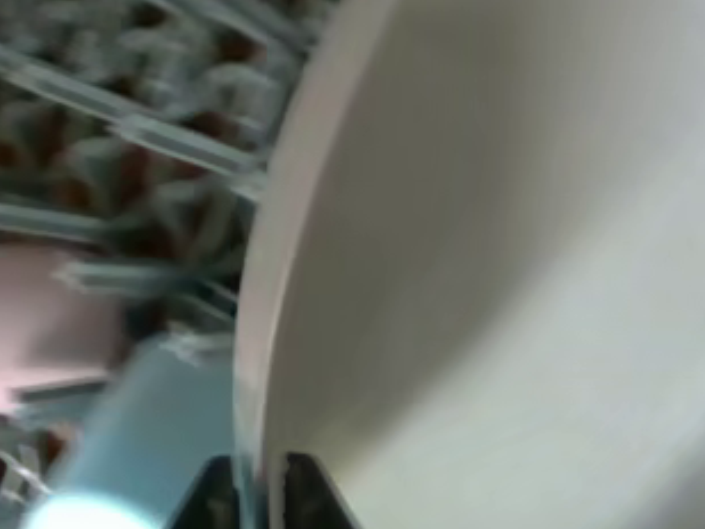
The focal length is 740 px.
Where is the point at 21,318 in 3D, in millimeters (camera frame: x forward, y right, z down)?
(260, -121, 20)

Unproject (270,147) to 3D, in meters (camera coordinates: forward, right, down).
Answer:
(0.304, -0.035, -0.049)

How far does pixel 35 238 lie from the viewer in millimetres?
305

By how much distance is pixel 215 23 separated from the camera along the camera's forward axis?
322mm

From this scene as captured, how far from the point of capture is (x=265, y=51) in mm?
309

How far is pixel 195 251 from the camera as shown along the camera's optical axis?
31.1 centimetres

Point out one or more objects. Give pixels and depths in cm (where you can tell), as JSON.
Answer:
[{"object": "blue cup", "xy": [117, 502], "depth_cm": 20.1}, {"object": "pale round plate", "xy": [610, 231]}]

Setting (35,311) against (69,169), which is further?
(69,169)

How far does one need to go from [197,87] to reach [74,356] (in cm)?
12.7

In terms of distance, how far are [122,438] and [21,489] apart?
6.34 inches

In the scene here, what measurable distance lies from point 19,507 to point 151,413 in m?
0.164

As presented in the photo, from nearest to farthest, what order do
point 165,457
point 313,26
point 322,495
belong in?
1. point 322,495
2. point 165,457
3. point 313,26

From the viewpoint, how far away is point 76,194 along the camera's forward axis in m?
0.336

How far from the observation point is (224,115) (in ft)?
1.024

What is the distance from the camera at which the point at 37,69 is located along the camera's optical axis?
13.27 inches

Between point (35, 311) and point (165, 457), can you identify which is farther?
point (35, 311)

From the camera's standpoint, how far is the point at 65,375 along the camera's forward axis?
279 millimetres

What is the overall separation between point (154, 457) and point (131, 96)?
0.185m
